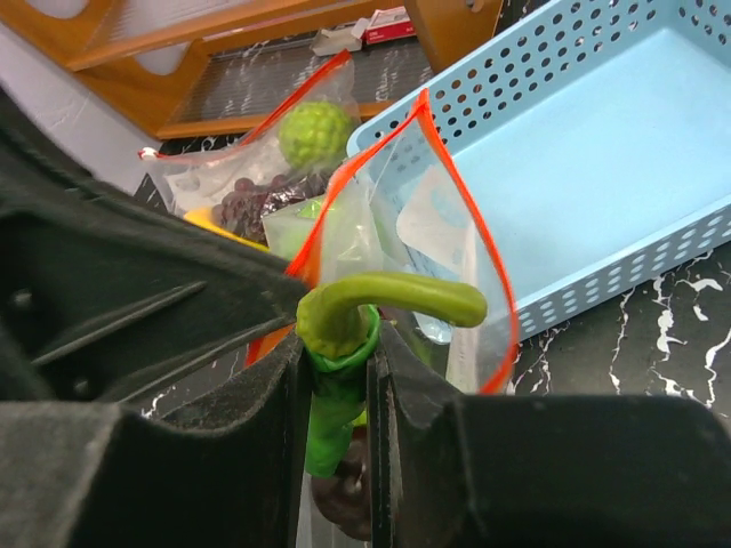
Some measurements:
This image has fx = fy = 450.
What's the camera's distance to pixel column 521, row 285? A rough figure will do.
14 in
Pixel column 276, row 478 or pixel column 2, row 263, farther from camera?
pixel column 2, row 263
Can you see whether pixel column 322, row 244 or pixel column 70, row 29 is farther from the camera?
pixel column 70, row 29
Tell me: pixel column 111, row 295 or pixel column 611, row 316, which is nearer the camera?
pixel column 111, row 295
